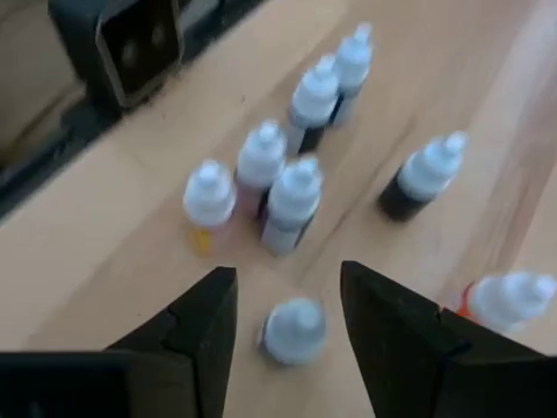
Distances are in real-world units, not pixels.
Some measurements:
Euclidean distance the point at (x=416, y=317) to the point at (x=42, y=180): 15.7 cm
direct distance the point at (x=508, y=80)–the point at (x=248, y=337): 20.7 cm
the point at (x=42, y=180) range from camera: 15.7 cm
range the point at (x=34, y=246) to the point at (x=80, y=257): 1.9 cm
